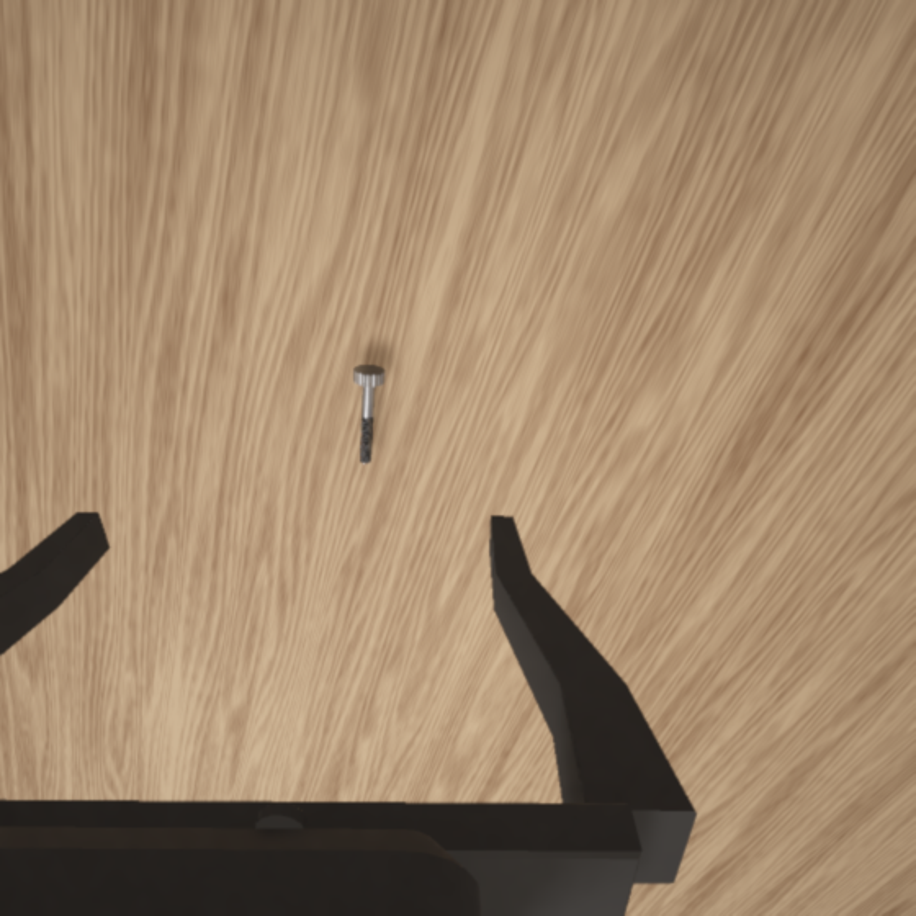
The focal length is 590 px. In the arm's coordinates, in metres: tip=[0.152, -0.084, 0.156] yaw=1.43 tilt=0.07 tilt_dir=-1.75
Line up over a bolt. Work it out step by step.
Bolt: pixel (368, 381)
Going straight down, the gripper lands at: (386, 366)
Gap right in the picture ≈ -0.005 m
Gap up in the picture ≈ -0.002 m
Picture right, in the arm's axes = (cos(yaw), sin(yaw)) = (cos(1.43), sin(1.43)) = (0.140, 0.990)
Picture up, in the arm's axes = (-sin(yaw), cos(yaw)) = (-0.990, 0.140)
Move = gap right * picture right + gap up * picture up = -0.005 * (0.140, 0.990) + (-0.002) * (-0.990, 0.140) = (0.001, -0.005) m
Goal = tip + move = (0.152, -0.084) + (0.001, -0.005) = (0.153, -0.089) m
Length of the move = sqrt(0.001^2 + (-0.005)^2) = 0.005 m
Lined up before the move (within 0.02 m)? 0.005 < 0.02, so yes
